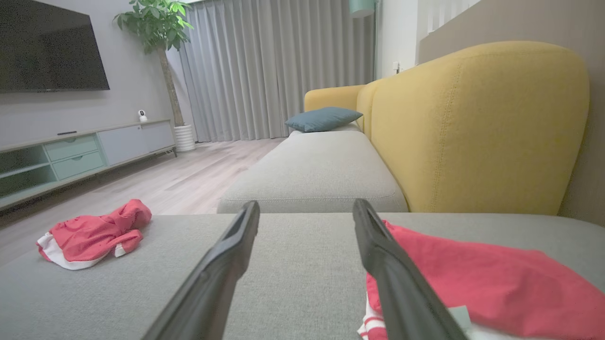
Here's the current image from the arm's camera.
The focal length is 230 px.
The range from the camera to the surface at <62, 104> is 2030 mm.
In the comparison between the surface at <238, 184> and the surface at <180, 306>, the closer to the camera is the surface at <180, 306>.
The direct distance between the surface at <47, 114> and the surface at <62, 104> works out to 170 mm.
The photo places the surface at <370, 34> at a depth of 3207 mm.
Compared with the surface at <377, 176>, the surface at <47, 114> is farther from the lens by 1199 mm.
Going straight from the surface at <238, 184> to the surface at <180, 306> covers 721 mm.
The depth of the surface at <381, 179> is 704 mm.
